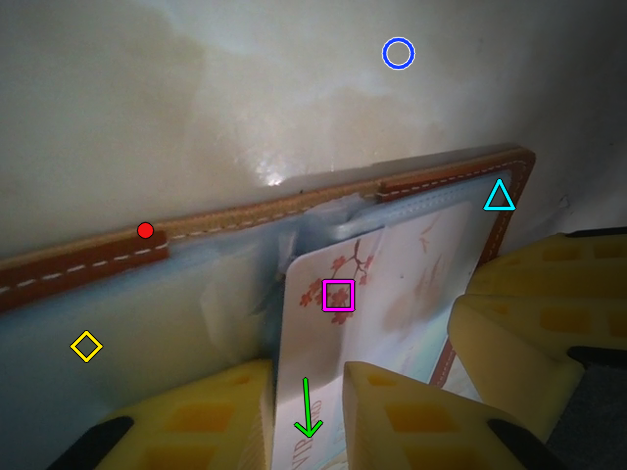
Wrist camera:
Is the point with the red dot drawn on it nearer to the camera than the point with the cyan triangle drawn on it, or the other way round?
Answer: The point with the red dot drawn on it
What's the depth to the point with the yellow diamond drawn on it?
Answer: 0.063 meters
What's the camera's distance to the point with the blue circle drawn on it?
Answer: 0.068 meters
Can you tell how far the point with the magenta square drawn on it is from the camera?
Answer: 0.082 meters
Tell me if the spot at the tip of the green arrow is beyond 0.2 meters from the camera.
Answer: No
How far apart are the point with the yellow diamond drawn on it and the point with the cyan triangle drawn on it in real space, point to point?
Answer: 0.102 meters
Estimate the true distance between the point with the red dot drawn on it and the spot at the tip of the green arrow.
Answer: 0.075 meters
